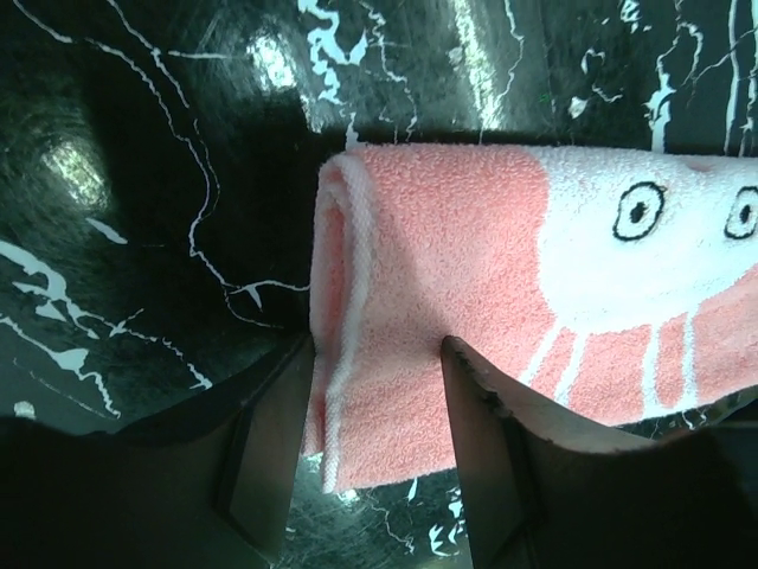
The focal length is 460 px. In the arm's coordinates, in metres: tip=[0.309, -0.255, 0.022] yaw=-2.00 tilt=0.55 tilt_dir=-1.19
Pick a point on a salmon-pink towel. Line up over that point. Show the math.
Salmon-pink towel: pixel (596, 269)
Going straight down, the gripper lands at: (374, 348)
Error right in the image ≈ 0.074 m
Error up in the image ≈ 0.022 m
Image right, in the arm's axes = (cos(yaw), sin(yaw)) = (cos(-2.00), sin(-2.00)) = (-0.416, -0.909)
Image up, in the arm's axes = (-sin(yaw), cos(yaw)) = (0.909, -0.416)
Move = error right * image right + error up * image up = 0.074 * (-0.416, -0.909) + 0.022 * (0.909, -0.416) = (-0.011, -0.076) m
Goal = tip + move = (0.309, -0.255) + (-0.011, -0.076) = (0.298, -0.331) m
Distance to move = sqrt((-0.011)^2 + (-0.076)^2) = 0.077 m
Already lined up (within 0.02 m)? 0.077 >= 0.02, so no
